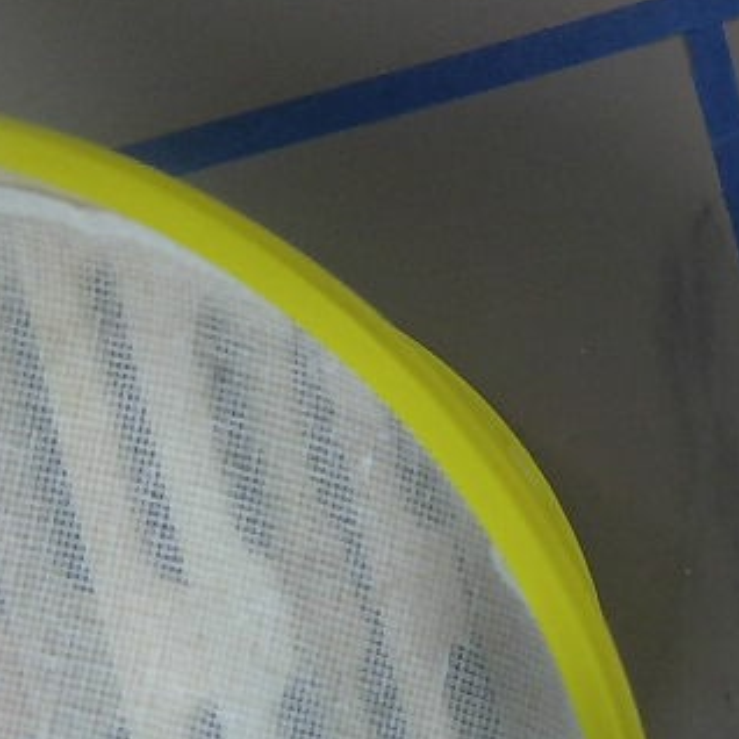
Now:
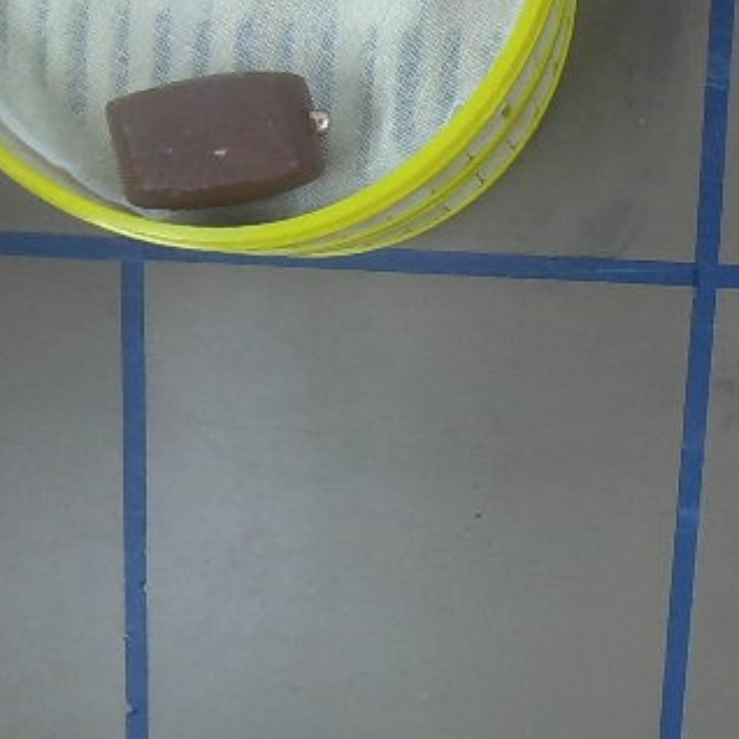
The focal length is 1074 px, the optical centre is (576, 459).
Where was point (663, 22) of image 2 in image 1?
out of view
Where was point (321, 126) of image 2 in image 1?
out of view
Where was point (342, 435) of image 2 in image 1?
out of view
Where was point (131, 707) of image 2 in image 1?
out of view
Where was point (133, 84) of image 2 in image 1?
out of view
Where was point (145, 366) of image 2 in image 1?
out of view
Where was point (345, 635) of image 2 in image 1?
out of view
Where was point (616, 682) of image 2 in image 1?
out of view
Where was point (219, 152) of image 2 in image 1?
out of view
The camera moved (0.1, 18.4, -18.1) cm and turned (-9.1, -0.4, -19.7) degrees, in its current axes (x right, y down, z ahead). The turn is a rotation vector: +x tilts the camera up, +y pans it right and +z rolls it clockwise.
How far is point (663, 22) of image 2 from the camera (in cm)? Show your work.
Same point in image 1: out of view, so can't triangulate
Depth by eye ~ 43.8 cm
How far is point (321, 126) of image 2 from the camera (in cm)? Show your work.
Same point in image 1: out of view, so can't triangulate
Depth by eye ~ 36.1 cm
